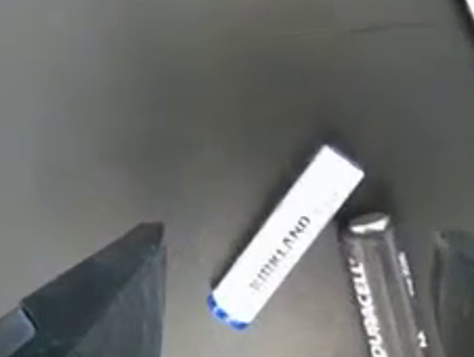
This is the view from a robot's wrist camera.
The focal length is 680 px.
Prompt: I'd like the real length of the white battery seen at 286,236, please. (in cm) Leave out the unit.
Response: 4.6

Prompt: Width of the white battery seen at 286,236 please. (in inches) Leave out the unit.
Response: 0.4

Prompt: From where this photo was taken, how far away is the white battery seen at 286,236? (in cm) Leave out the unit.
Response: 14.6

